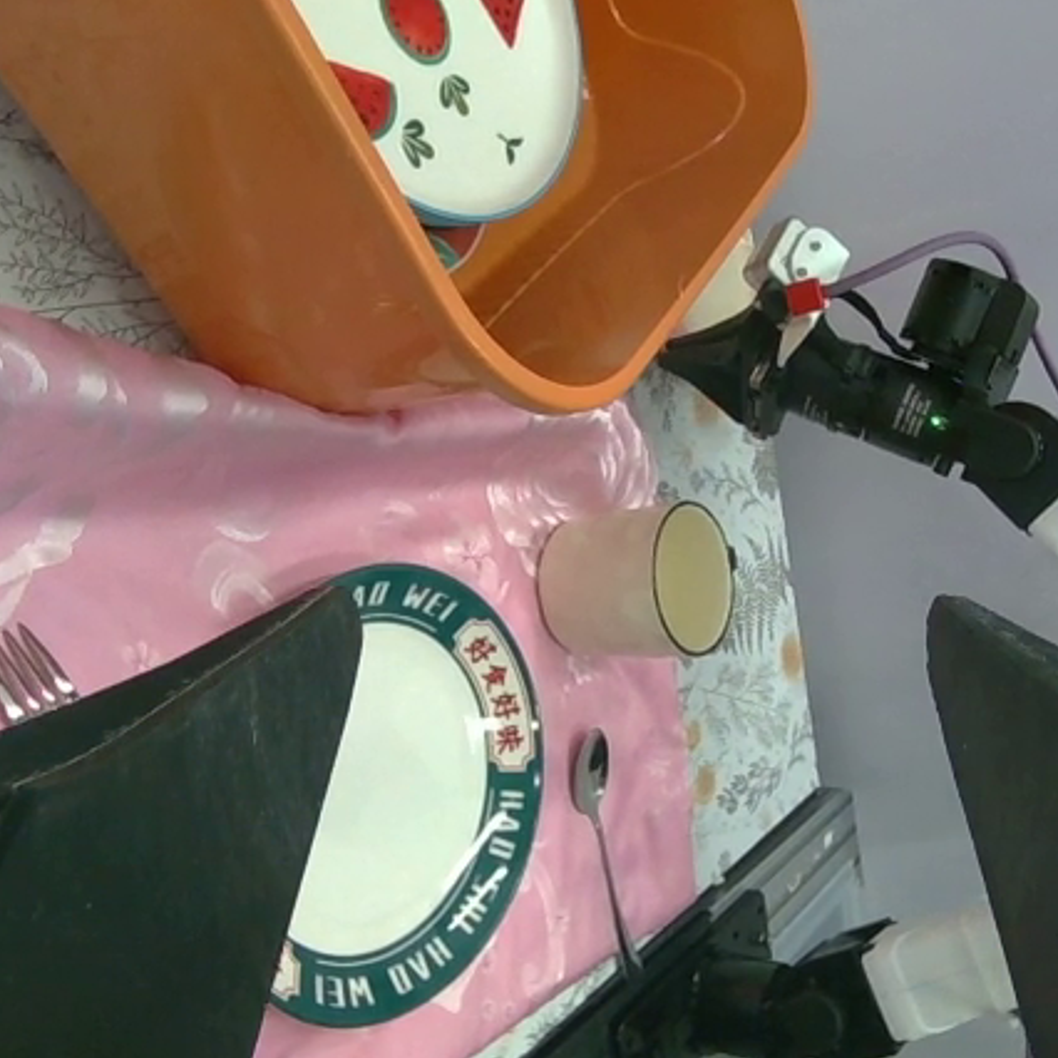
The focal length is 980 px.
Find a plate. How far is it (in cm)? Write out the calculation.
Pixel: (433, 795)
Edge pixels: (386, 1019), (456, 583)
Size in the image = √((456 - 386)² + (1019 - 583)²) = 442 px
True size ≈ 19.8 cm
Distance = focal length · true size / size in the image = 980 · 19.8 / 442 = 43.9 cm
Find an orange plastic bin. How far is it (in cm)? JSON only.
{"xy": [135, 21], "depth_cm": 27.6}
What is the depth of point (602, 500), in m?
0.613
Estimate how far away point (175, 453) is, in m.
0.358
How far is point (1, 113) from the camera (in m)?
0.348
